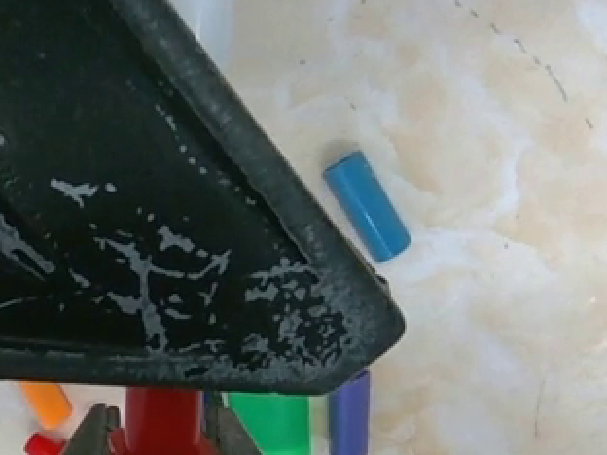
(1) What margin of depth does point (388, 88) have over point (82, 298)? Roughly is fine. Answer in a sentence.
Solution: Along the optical axis, point (388, 88) is offset behind point (82, 298) by 16 cm.
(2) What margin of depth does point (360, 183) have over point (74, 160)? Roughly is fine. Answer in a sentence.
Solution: Along the optical axis, point (360, 183) is offset behind point (74, 160) by 16 cm.
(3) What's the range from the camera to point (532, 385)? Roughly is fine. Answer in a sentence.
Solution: Point (532, 385) lies at roughly 25 cm from the camera.
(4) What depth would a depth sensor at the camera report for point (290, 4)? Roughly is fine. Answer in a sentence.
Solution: The range from the camera to point (290, 4) is 24 cm.
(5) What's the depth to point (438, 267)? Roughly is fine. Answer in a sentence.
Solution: From where the picture was taken, point (438, 267) is about 25 cm away.
